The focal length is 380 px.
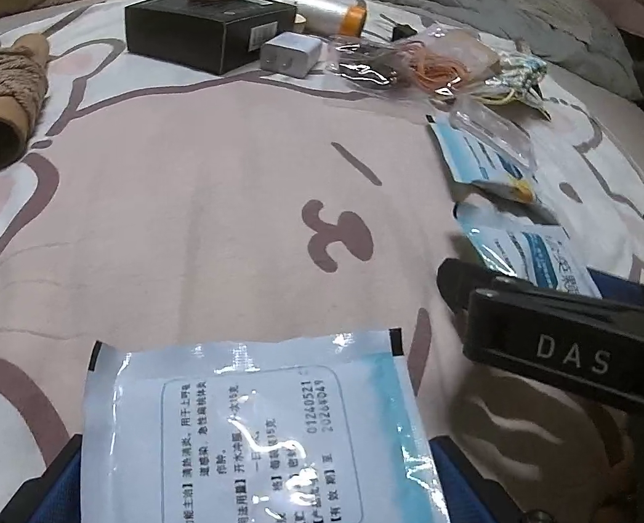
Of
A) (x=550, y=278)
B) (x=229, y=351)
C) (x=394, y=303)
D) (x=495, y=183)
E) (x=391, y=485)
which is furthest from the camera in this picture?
(x=495, y=183)

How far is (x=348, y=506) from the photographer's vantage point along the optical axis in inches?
3.28

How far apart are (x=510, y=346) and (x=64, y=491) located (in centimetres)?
12.4

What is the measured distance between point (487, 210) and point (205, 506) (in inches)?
7.23

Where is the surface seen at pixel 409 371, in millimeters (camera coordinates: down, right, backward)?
(35, 30, -120)

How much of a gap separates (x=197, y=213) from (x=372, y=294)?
7.5 centimetres

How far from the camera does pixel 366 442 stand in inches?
3.74

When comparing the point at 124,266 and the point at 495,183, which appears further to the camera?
the point at 495,183

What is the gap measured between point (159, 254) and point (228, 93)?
0.137 metres

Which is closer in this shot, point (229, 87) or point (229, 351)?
point (229, 351)

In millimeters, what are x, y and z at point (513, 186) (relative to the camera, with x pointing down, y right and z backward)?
(-46, 108, -191)

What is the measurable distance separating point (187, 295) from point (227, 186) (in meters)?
0.058

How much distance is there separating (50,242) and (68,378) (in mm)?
63

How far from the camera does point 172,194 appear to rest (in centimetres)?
15.1

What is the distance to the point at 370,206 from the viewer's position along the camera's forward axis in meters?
0.167

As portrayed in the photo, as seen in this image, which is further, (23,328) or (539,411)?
(539,411)

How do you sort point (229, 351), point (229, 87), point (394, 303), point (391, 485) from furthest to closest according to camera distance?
point (229, 87), point (394, 303), point (229, 351), point (391, 485)

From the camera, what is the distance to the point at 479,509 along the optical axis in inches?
2.73

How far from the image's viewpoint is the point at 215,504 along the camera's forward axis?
0.078 m

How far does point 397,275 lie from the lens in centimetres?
14.4

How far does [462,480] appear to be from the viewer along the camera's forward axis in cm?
8.1

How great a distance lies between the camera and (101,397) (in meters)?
0.092

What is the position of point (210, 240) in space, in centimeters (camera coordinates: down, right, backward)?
(-0.9, -4.1, -13.8)
